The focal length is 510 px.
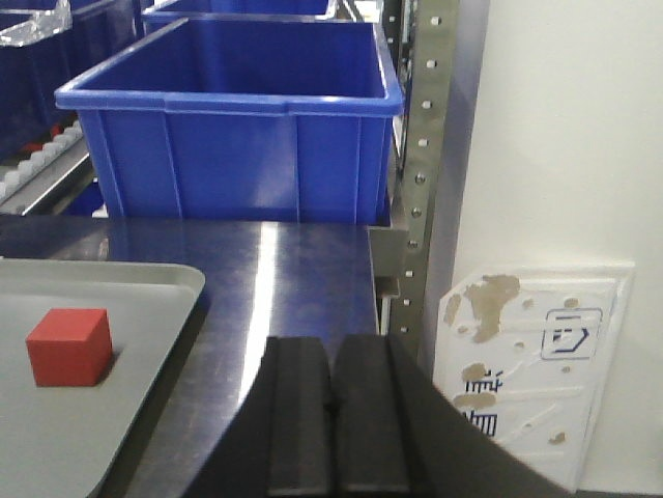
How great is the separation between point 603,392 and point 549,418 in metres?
0.10

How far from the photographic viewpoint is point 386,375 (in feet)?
0.32

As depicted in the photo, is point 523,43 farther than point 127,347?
Yes

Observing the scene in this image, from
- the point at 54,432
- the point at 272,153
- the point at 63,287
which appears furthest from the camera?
the point at 272,153

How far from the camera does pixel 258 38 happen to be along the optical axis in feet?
2.90

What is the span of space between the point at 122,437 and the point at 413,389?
8.78 inches

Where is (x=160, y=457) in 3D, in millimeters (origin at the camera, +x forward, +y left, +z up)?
(271, 89, -117)

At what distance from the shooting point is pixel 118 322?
37.5 cm

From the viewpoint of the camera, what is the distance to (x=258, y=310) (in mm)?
398

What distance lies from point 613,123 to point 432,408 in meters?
0.75

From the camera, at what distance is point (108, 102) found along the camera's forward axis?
502 millimetres

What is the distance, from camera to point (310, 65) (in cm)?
90.1

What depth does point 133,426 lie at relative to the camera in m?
0.29

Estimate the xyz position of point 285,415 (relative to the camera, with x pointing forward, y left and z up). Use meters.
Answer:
(0.088, 0.008, -0.031)

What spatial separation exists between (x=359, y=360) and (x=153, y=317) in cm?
30.9

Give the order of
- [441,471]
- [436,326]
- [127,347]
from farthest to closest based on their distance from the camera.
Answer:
1. [436,326]
2. [127,347]
3. [441,471]

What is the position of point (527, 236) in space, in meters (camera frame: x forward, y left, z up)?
(0.782, -0.298, -0.006)

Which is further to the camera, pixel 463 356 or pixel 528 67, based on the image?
pixel 463 356

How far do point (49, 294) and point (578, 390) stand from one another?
2.703 feet

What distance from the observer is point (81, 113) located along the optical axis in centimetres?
51.8

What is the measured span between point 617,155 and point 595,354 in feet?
1.09

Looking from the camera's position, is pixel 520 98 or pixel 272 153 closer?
pixel 272 153

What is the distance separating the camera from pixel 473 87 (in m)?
0.72
